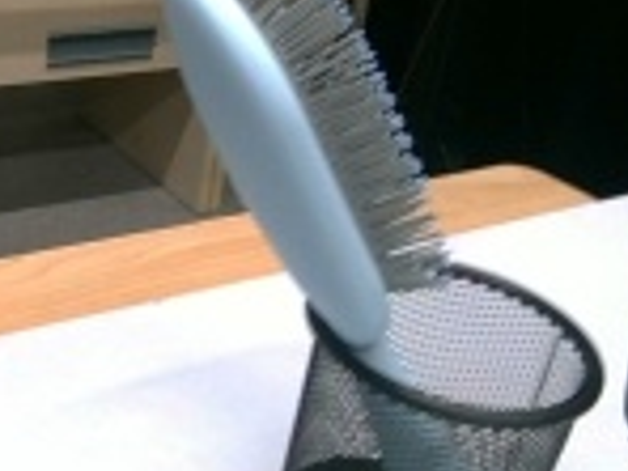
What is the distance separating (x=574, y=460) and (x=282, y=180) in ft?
0.821

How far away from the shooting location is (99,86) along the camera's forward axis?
2044 millimetres

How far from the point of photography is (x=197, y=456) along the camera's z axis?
0.369 metres

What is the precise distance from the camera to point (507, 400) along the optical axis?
33.7cm

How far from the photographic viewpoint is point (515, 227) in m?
0.614

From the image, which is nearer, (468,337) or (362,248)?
(362,248)

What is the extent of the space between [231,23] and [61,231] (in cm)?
155.9

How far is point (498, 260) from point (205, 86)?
37.1 cm

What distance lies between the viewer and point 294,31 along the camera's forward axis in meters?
0.222

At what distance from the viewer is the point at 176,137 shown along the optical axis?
1.858 m

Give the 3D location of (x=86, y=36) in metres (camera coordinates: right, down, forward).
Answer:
(-0.388, -0.344, 1.536)

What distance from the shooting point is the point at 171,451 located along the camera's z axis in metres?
0.369

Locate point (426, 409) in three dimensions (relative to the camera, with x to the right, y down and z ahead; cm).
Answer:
(2.9, 4.8, 26.9)

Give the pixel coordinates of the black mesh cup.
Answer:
(426, 460)

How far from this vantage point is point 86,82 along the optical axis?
2089 mm

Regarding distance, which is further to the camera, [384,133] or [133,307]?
[133,307]

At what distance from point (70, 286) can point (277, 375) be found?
13.4 cm

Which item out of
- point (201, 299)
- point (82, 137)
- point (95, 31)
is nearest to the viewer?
point (201, 299)
